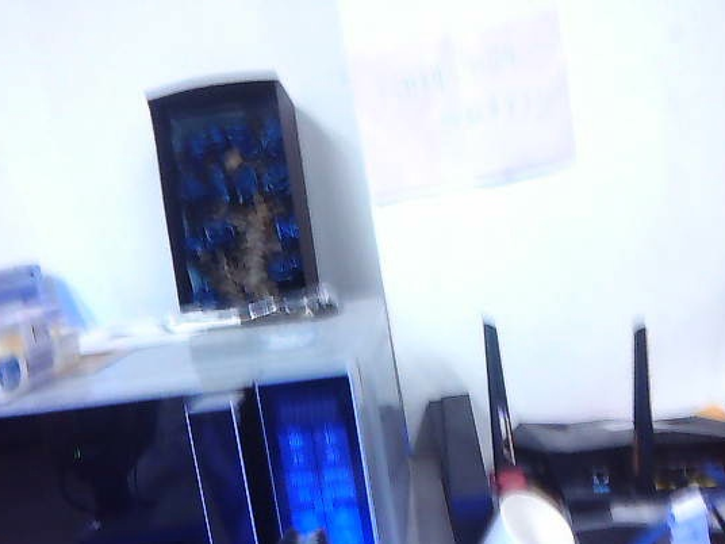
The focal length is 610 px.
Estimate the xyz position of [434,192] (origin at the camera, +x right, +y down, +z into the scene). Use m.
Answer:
(0.105, -0.115, 0.896)

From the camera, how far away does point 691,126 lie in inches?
34.38

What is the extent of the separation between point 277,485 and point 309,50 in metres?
0.795

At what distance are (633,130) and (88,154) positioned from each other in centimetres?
89.8

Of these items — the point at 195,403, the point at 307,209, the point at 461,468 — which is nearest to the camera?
the point at 195,403

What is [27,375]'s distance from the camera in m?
0.557

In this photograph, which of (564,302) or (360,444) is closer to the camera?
(360,444)

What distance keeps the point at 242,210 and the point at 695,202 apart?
2.242 feet

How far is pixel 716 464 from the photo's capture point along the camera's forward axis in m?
0.651

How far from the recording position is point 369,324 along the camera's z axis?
627 mm

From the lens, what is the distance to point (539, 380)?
3.041ft

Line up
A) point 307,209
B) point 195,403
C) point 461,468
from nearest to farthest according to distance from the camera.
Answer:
1. point 195,403
2. point 461,468
3. point 307,209

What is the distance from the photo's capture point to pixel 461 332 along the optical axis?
92.3cm

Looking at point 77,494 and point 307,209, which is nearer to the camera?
point 77,494

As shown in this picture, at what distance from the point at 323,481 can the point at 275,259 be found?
0.544 m

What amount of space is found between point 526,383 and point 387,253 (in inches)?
11.39

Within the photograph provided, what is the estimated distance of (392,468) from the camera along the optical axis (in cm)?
63.3

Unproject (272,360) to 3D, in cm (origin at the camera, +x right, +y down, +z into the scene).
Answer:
(-8.0, 7.9, 54.3)

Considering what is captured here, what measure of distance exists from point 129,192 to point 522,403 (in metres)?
0.766

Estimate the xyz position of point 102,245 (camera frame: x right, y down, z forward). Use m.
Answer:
(-0.474, -0.048, 1.124)

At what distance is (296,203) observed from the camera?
98.1 centimetres

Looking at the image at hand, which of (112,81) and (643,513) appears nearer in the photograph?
(643,513)

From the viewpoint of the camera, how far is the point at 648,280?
90.1 cm
